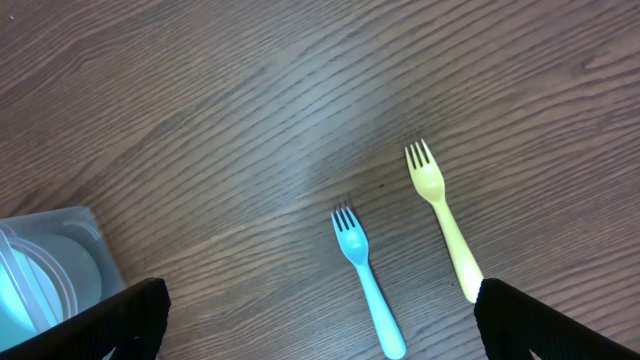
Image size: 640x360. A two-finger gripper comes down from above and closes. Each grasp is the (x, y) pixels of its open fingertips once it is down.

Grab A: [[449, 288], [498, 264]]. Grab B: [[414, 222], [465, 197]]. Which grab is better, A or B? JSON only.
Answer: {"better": "B", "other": "off_balance"}

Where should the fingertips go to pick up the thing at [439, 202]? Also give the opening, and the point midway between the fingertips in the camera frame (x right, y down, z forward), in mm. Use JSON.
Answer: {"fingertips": [[427, 230], [464, 214]], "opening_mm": 35, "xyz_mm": [116, 40, 292]}

